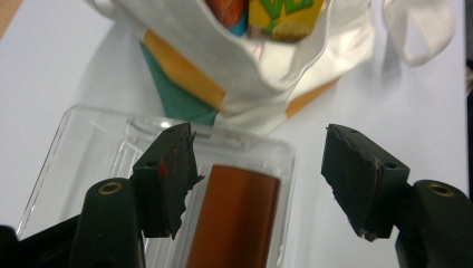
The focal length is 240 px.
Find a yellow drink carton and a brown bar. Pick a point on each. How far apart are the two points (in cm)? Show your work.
Yellow drink carton: at (281, 19), depth: about 22.6 cm
Brown bar: at (232, 237), depth: about 15.3 cm
Difference across the image: about 17.8 cm
Depth difference = 22.6 - 15.3 = 7.3 cm
Total distance = sqrt(difference across the image^2 + depth difference^2) = sqrt(17.8^2 + 7.3^2) = 19.2 cm
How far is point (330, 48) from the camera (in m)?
0.185
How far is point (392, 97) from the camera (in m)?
0.241
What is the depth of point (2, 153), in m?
0.238
